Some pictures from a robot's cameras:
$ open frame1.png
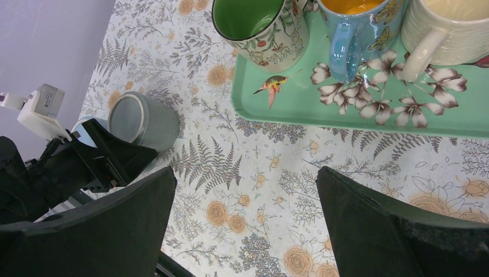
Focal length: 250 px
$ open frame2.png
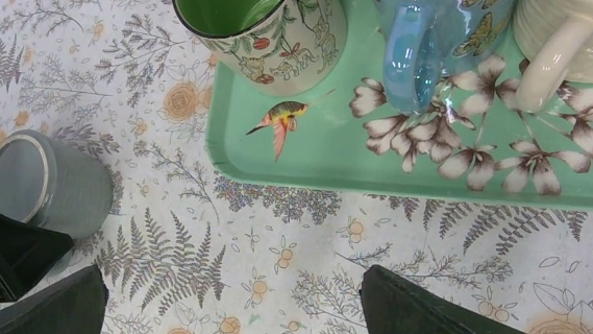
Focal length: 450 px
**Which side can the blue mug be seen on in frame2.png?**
right

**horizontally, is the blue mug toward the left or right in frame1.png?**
right

